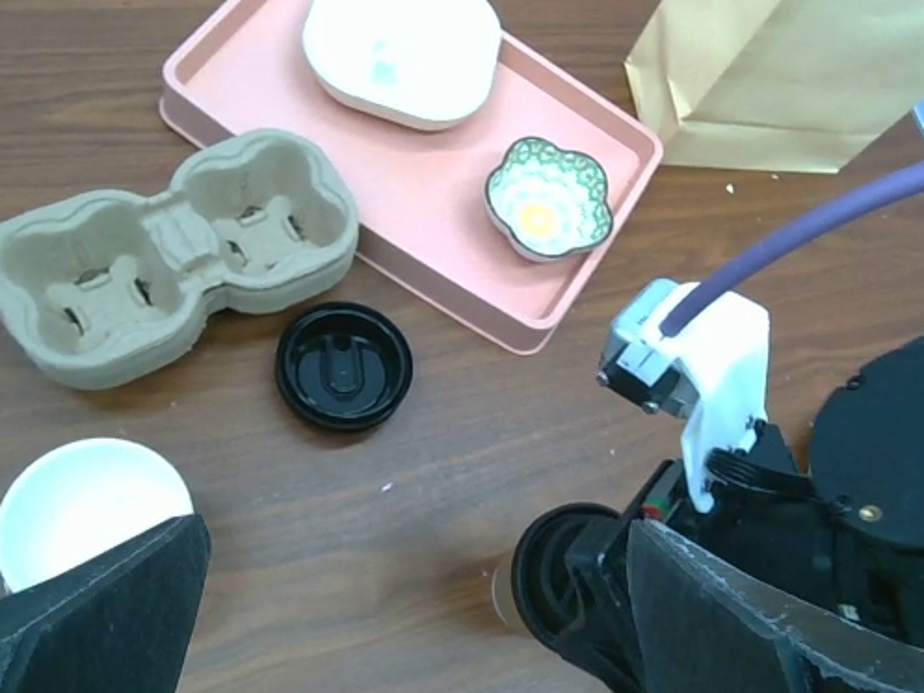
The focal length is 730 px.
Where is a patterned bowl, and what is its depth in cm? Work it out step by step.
Position in the image: (547, 190)
Edges: (486, 199), (607, 199)
Size in the image = 607 − 486 = 121 px
True size ≈ 9.4 cm
Distance = focal length × true size / size in the image = 730 × 9.4 / 121 = 56.7 cm
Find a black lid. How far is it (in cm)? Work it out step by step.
Position in the image: (344, 363)
Edges: (276, 367), (411, 367)
Size in the image = 411 − 276 = 135 px
True size ≈ 8.9 cm
Distance = focal length × true size / size in the image = 730 × 8.9 / 135 = 48.1 cm
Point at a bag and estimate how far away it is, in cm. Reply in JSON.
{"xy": [766, 65], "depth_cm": 53.6}
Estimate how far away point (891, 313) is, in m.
0.663
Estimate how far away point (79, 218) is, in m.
0.422
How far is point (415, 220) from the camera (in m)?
0.547
